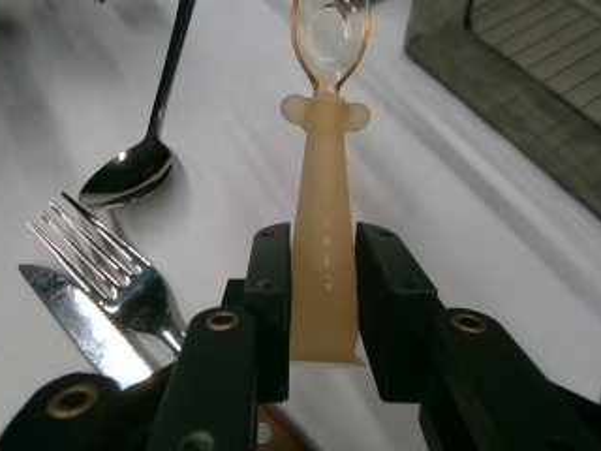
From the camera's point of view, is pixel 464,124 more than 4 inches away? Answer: yes
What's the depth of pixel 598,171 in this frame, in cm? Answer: The distance from the camera to pixel 598,171 is 15.0 centimeters.
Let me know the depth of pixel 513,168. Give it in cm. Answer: Pixel 513,168 appears at a camera distance of 17.3 centimeters.
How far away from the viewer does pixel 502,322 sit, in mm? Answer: The range from the camera to pixel 502,322 is 144 millimeters.
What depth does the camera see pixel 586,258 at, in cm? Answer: Pixel 586,258 lies at roughly 15.4 centimeters from the camera.
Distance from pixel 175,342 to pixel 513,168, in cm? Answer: The distance from pixel 513,168 to pixel 175,342 is 15.1 centimeters.
